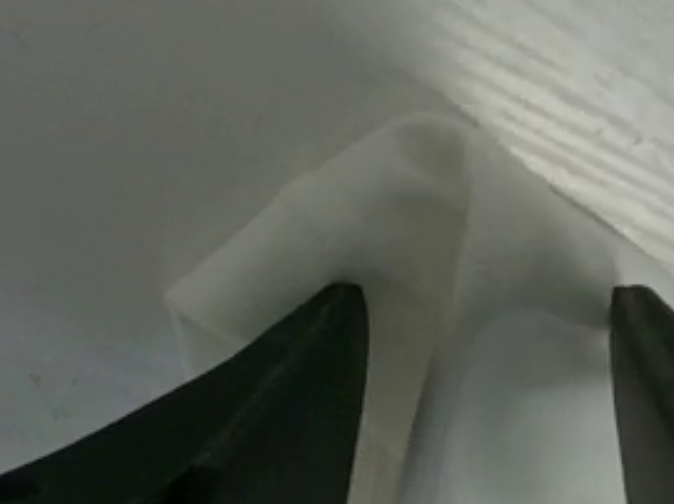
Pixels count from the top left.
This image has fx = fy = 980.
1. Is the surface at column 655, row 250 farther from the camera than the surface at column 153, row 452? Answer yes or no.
Yes
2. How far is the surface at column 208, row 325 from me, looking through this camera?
Depth: 0.154 meters.
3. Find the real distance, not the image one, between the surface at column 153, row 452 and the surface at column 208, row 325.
Roughly 0.065 meters.
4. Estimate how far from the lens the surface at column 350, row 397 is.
Maybe 0.147 meters.
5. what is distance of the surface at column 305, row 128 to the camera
Maybe 0.145 meters.
